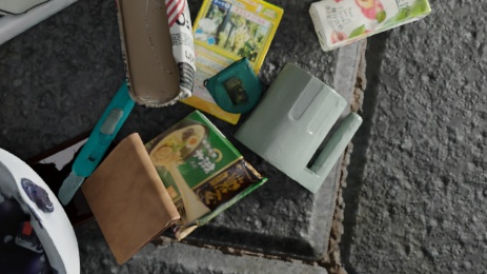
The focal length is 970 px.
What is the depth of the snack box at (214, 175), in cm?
104.1
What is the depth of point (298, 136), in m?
1.018
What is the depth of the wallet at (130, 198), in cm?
101.7
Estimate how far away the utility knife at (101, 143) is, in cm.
104.9
